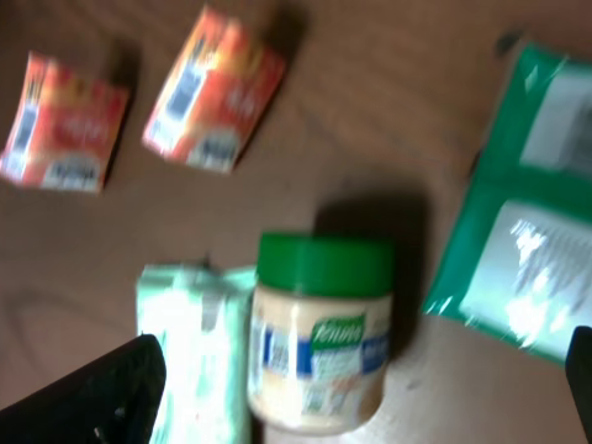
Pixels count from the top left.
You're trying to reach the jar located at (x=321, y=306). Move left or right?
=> left
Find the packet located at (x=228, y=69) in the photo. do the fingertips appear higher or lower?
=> Lower.
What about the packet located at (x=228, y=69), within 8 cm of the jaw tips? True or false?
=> False.
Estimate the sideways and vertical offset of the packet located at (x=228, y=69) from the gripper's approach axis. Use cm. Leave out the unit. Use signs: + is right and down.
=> -7, -6
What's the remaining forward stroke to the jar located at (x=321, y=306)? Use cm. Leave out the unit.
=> 7
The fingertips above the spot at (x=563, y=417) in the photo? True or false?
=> True.
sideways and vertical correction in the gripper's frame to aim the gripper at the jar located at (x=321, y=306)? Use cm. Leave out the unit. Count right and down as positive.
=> -2, 3
